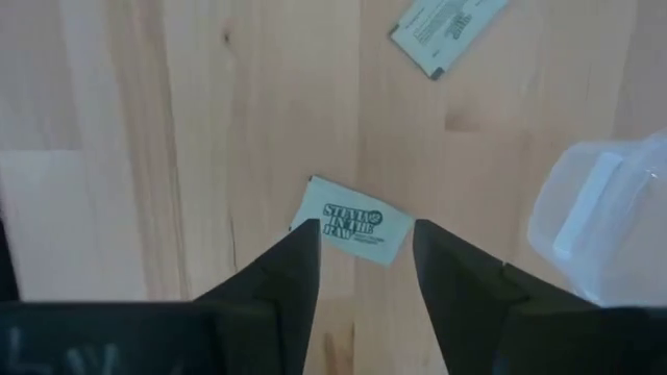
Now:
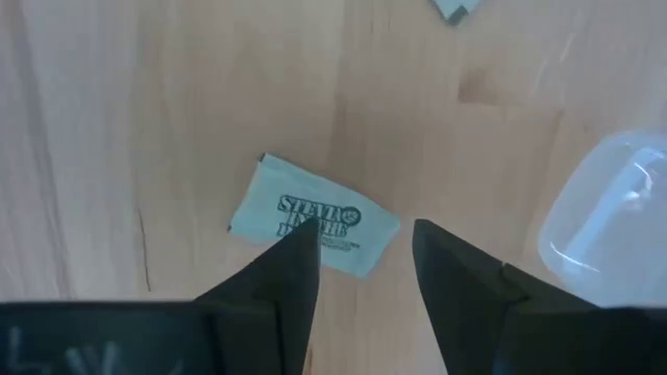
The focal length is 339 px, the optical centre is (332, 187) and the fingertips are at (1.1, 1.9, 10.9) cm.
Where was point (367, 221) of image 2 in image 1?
[387, 221]
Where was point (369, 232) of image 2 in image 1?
[389, 229]
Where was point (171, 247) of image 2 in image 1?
[251, 241]
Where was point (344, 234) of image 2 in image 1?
[371, 232]
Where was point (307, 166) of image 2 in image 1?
[343, 182]
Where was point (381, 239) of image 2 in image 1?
[400, 234]
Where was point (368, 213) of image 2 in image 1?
[387, 214]
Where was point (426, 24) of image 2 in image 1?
[416, 80]
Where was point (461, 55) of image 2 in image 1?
[444, 99]
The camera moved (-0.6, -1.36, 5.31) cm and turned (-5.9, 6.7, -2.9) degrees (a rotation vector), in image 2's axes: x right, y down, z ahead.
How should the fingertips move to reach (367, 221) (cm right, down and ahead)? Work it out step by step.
Match in image 1: (387, 221)
Lens distortion: small
With the camera's turn undone = (387, 221) rotated by (5.9, -6.7, 2.9) degrees = (346, 187)
Shift in y = 187 - 221 = -34 px
Pixels from centre = 187 - 187 = 0 px
Depth = (focal length * move down - pixels from centre * move ahead) / shift = (339 * (-1.36) - 0 * 5.31) / (-34) = (-461.04 - 0) / (-34) = -461.04 / (-34) = 13.6 cm
Right of the camera = (x - centre x) * depth / focal length = (367 - 332) * 13.6 / 339 = 1.4 cm
Down from the camera = (y - centre y) * depth / focal length = (221 - 187) * 13.6 / 339 = 1.4 cm
From the fingertips = (right, down, depth) - fingertips = (1.4, 1.4, 13.6) - (1.1, 1.9, 10.9) = (0.3, -0.5, 2.7) cm
Between the fingers? no
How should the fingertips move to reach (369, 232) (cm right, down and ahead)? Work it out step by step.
Match in image 1: (389, 229)
Lens distortion: small
With the camera's turn undone = (389, 229) rotated by (5.9, -6.7, 2.9) degrees = (347, 195)
Shift in y = 195 - 232 = -37 px
Pixels from centre = 195 - 187 = 8 px
Depth = (focal length * move down - pixels from centre * move ahead) / shift = (339 * (-1.36) - 8 * 5.31) / (-37) = (-461.04 - 42.48) / (-37) = -503.52 / (-37) = 13.6 cm
Right of the camera = (x - centre x) * depth / focal length = (369 - 332) * 13.6 / 339 = 1.5 cm
Down from the camera = (y - centre y) * depth / focal length = (232 - 187) * 13.6 / 339 = 1.8 cm
From the fingertips = (right, down, depth) - fingertips = (1.5, 1.8, 13.6) - (1.1, 1.9, 10.9) = (0.4, -0.1, 2.7) cm
Between the fingers? no
